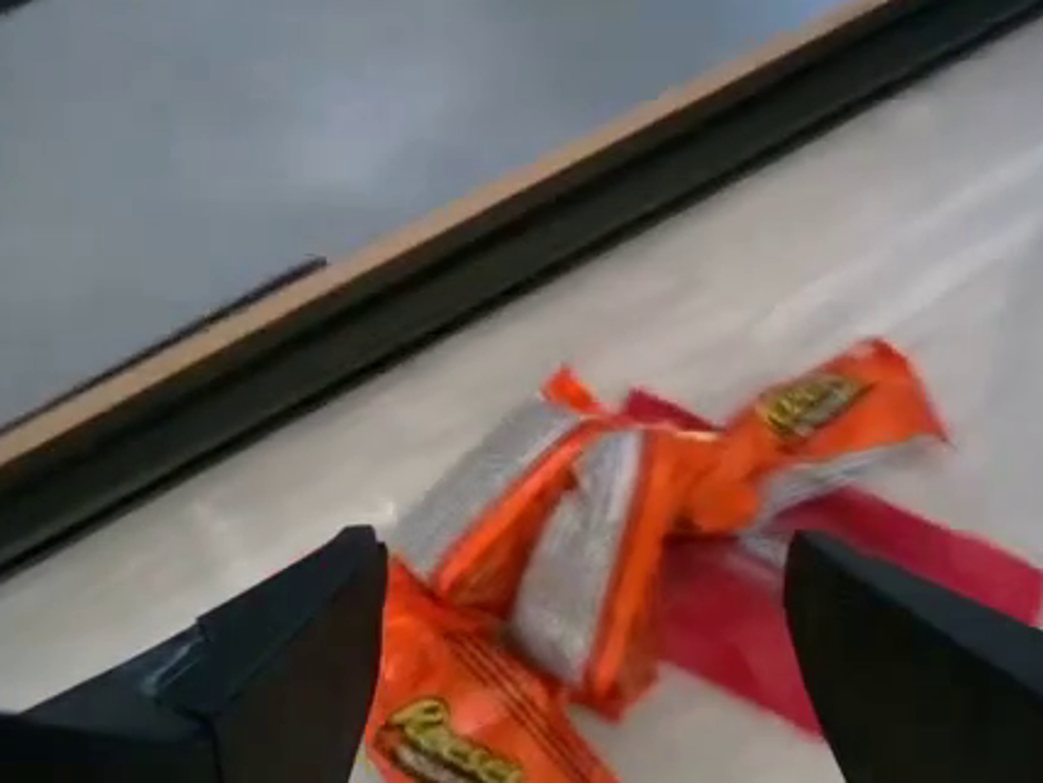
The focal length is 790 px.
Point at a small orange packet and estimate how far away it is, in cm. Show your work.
Position in the image: (849, 413)
Edges: (772, 385), (822, 491)
Apparent size = sqrt((822 - 772)^2 + (491 - 385)^2) = 117 px
Physical size ≈ 2.7 cm
Distance from the camera = focal length * physical size / apparent size = 790 * 2.7 / 117 = 18.2 cm
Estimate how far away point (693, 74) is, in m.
0.233
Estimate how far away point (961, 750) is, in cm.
6.9
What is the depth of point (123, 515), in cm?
20.1
